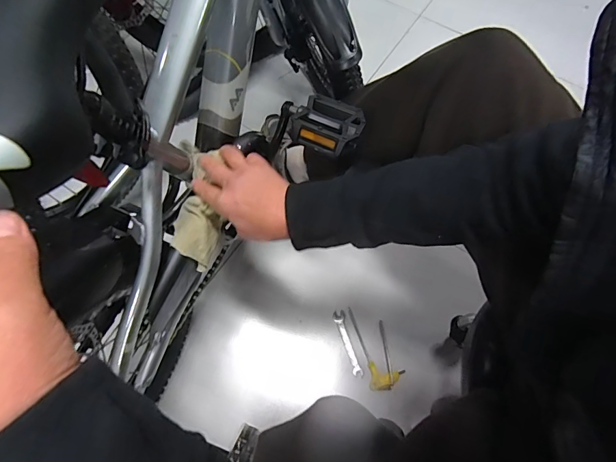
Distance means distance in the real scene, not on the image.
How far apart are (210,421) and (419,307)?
1.392 feet

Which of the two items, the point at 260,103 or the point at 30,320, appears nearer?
the point at 30,320

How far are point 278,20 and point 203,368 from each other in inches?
24.55

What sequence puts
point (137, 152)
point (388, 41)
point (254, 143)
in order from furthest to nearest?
point (388, 41) > point (254, 143) > point (137, 152)

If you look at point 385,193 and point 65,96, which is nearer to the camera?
point 65,96

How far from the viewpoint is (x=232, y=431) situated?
68.2cm

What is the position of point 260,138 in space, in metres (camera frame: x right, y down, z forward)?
(-0.069, -0.133, 0.562)

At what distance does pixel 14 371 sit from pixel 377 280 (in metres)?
0.680

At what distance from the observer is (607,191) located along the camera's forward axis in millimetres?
159

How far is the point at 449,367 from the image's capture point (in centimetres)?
72.3

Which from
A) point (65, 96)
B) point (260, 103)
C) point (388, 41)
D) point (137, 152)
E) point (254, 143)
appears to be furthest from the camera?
point (388, 41)

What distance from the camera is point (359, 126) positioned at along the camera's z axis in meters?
0.506

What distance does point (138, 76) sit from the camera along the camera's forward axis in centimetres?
60.6

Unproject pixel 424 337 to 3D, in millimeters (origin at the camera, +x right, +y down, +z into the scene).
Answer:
(219, 199, 749)

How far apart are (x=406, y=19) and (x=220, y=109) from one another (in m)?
0.847

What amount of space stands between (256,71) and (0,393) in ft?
3.141

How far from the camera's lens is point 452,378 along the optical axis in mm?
713

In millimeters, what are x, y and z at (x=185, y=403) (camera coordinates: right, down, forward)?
(-204, 287, 674)

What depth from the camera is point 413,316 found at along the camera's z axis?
2.501 ft

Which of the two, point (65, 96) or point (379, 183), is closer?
point (65, 96)

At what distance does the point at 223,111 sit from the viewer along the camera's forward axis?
507 mm

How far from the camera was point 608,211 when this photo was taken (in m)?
0.163

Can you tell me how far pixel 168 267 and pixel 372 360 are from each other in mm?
424
